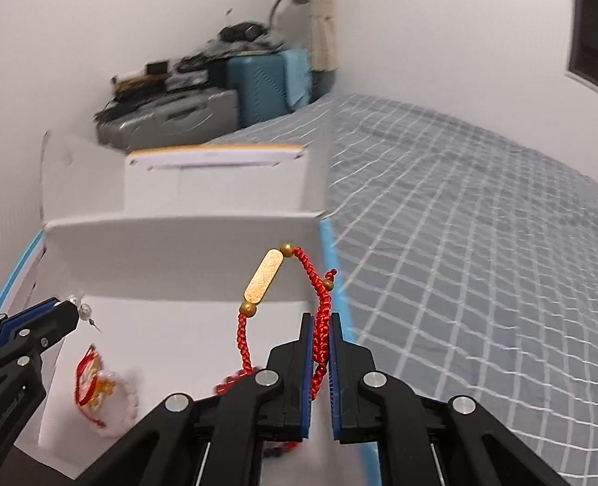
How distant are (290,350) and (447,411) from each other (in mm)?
57

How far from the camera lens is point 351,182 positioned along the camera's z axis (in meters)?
0.606

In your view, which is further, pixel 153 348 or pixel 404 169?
pixel 404 169

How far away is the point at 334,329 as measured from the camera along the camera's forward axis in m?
0.107

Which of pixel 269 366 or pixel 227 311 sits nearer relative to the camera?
pixel 269 366

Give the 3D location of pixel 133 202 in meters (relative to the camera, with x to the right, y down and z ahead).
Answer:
(-0.307, -0.077, 0.465)

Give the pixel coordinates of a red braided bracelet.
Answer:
(311, 275)

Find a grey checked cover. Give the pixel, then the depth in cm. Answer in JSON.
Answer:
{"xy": [502, 252], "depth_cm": 43.2}

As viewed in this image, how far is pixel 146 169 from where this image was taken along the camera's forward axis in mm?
460

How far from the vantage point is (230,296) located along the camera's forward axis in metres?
0.322

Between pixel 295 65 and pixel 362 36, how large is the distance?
33.0cm

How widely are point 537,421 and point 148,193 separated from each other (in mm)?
667

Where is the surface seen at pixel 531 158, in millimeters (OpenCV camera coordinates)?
(810, -312, 730)

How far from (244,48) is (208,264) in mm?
943

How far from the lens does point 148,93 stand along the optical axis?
72.1 centimetres

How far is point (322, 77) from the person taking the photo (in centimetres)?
116.9

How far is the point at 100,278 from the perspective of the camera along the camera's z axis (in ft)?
0.972

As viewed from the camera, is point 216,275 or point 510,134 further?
point 510,134

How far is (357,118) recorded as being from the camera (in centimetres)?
92.9
